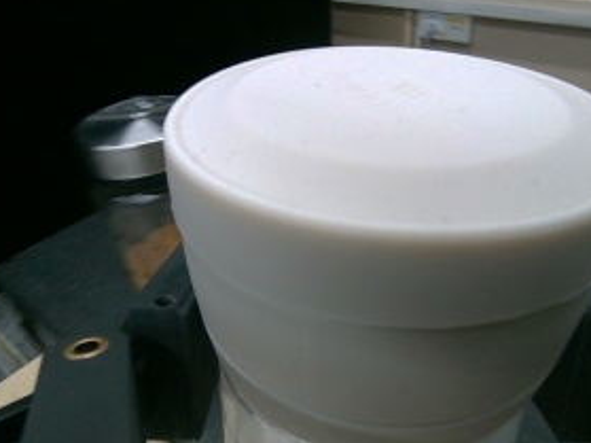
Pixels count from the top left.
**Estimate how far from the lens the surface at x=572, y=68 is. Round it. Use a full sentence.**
The distance from the camera to the surface at x=572, y=68 is 136 cm.

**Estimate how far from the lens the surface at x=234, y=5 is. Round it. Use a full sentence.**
The distance from the camera to the surface at x=234, y=5 is 70 cm.

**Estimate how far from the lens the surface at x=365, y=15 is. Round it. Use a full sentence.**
The distance from the camera to the surface at x=365, y=15 is 178 cm.

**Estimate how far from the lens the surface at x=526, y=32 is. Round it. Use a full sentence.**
The distance from the camera to the surface at x=526, y=32 is 142 cm.

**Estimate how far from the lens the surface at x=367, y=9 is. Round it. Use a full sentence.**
The distance from the camera to the surface at x=367, y=9 is 176 cm.

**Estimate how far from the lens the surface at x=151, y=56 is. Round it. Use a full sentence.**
The distance from the camera to the surface at x=151, y=56 is 63 cm.

